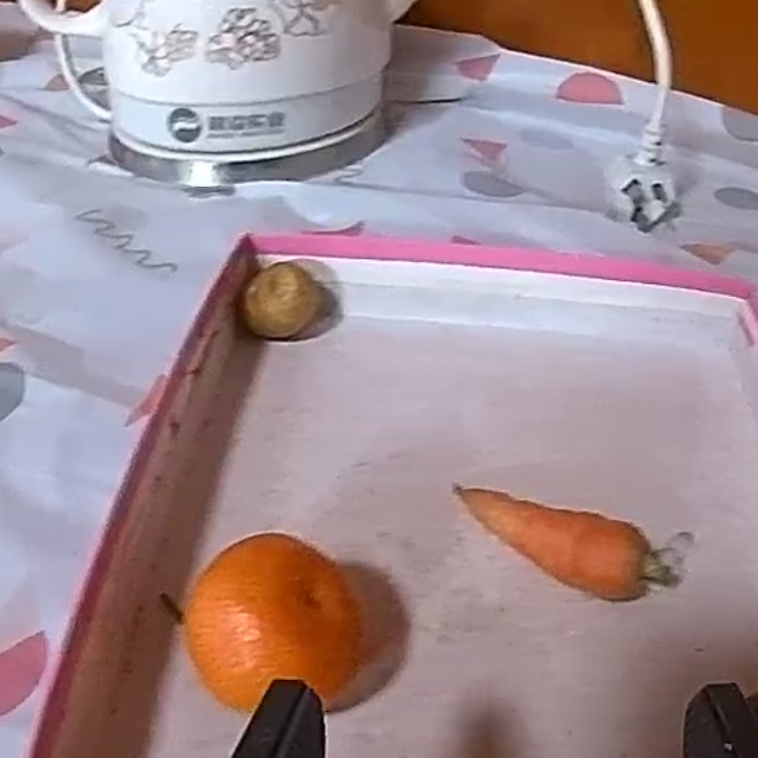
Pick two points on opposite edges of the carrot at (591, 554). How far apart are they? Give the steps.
Physical size ≈ 5.9 cm
Edges: (475, 521), (678, 579)
Apparent size = √((678 − 475)² + (579 − 521)²) = 211 px
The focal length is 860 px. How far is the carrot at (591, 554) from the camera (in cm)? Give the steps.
Distance from the camera = focal length × physical size ÷ apparent size = 860 × 5.9 ÷ 211 = 24.0 cm
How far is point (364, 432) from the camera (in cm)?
26.2
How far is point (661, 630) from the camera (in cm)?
22.1
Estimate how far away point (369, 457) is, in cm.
25.4
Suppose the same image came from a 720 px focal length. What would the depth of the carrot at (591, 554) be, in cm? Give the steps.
Distance from the camera = focal length × physical size ÷ apparent size = 720 × 5.9 ÷ 211 = 20.1 cm
